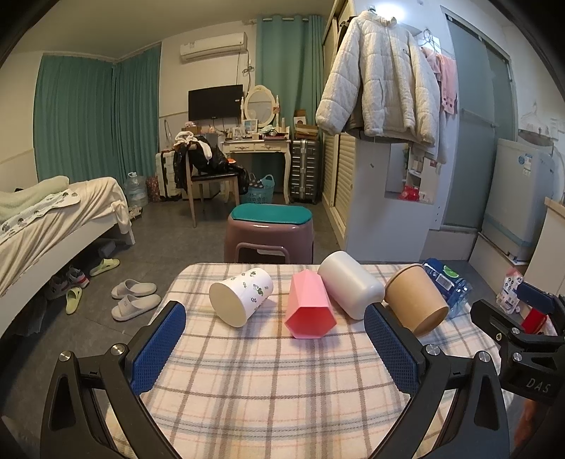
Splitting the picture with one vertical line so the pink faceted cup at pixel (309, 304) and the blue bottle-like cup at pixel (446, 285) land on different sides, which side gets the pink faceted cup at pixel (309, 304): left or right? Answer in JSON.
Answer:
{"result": "left"}
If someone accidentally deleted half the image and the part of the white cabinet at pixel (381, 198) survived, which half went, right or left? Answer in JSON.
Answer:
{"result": "left"}
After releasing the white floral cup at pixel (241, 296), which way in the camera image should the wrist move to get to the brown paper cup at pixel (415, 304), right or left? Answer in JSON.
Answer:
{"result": "right"}
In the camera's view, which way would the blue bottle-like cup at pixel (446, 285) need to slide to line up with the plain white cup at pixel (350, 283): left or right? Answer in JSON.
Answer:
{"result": "left"}
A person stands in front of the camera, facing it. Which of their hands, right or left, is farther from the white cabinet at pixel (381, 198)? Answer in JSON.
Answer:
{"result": "right"}
